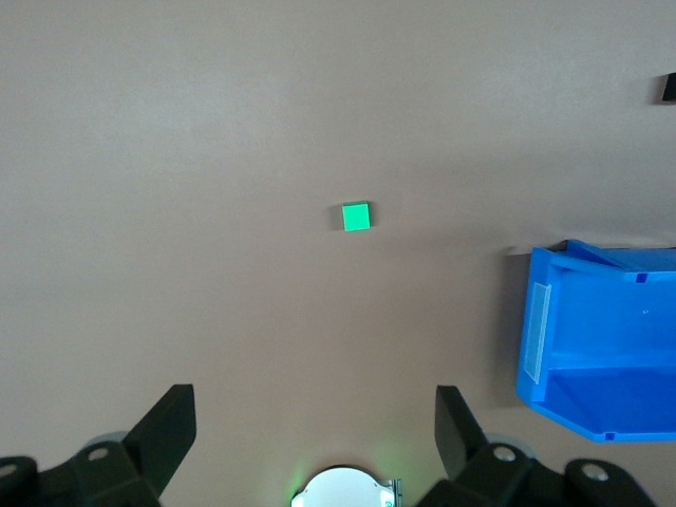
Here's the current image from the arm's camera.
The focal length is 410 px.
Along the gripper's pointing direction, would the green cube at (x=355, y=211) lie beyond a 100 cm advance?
No.
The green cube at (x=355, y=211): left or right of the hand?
right
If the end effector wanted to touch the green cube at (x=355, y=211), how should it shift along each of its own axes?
2.9 cm to the right, 9.1 cm up, 42.3 cm forward.
